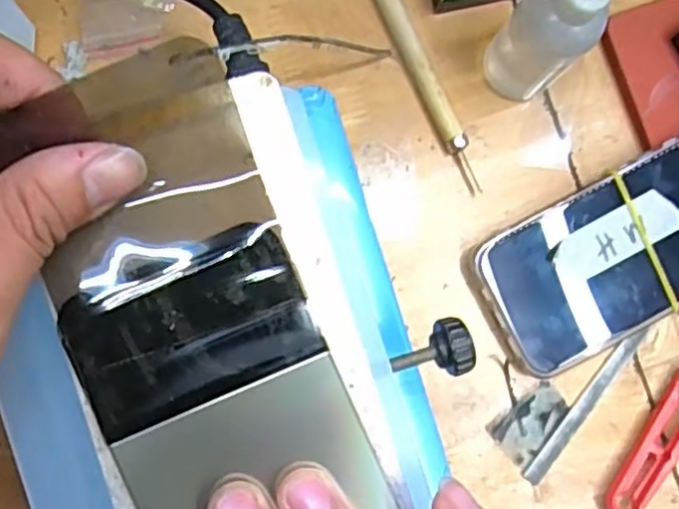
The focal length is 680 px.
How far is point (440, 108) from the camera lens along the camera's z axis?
1.104 feet

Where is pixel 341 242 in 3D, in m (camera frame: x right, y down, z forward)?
(0.001, -0.004, 0.254)

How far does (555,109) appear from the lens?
0.352 metres

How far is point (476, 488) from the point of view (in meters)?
0.334

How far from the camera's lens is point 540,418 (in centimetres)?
33.7

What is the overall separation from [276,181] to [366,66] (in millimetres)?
165

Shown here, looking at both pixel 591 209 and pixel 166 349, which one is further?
pixel 591 209

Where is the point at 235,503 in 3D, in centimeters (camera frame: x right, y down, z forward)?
(-2.8, 6.7, 17.9)

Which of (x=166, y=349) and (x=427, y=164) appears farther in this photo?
(x=427, y=164)

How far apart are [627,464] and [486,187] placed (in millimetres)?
156

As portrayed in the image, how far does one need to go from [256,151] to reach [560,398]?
0.727ft

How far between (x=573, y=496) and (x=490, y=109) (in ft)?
0.654

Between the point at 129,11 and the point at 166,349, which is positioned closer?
the point at 166,349

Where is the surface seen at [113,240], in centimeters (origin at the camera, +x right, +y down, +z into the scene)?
(-6.3, -0.4, 18.9)

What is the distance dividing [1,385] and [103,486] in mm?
40

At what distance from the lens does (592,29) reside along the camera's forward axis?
289mm

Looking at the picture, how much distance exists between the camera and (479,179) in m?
0.345

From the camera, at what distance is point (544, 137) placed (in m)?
0.352

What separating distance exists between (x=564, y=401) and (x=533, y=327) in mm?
44

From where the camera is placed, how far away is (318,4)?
0.340 metres

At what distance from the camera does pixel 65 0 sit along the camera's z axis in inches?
12.83
